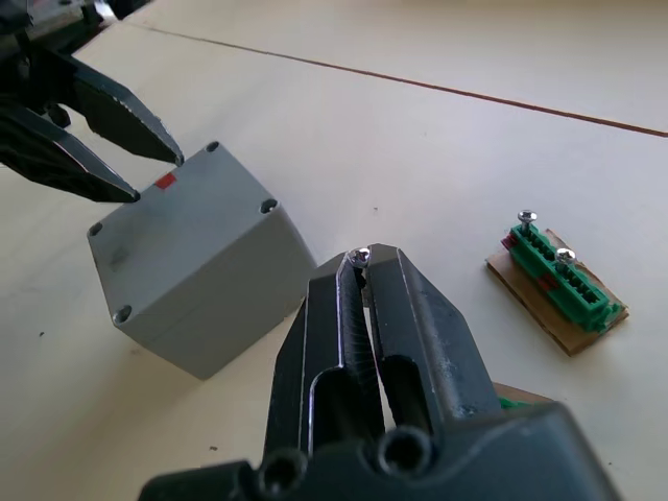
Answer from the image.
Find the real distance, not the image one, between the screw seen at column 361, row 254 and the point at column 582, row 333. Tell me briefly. My estimate is 9.4cm.
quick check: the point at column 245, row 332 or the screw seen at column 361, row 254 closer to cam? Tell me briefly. The screw seen at column 361, row 254.
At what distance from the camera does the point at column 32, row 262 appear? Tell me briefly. It's roughly 28.5cm from the lens.
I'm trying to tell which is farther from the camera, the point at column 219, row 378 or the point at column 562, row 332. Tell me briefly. The point at column 219, row 378, it's more distant.
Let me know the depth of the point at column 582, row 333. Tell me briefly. 14.0cm.
